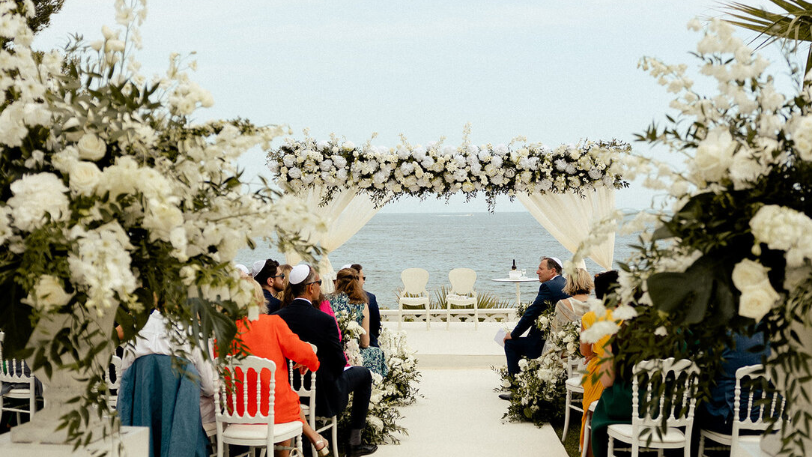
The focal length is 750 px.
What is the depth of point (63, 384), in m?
2.12
